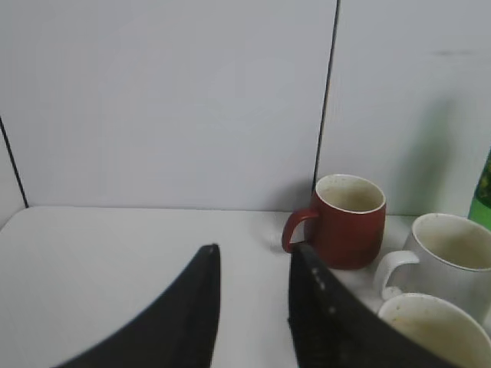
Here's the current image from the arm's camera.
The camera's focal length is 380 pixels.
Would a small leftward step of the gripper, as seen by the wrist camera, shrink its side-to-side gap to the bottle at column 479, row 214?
No
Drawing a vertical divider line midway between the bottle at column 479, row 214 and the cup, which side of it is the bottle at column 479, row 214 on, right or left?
Right
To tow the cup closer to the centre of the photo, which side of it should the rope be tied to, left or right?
Left
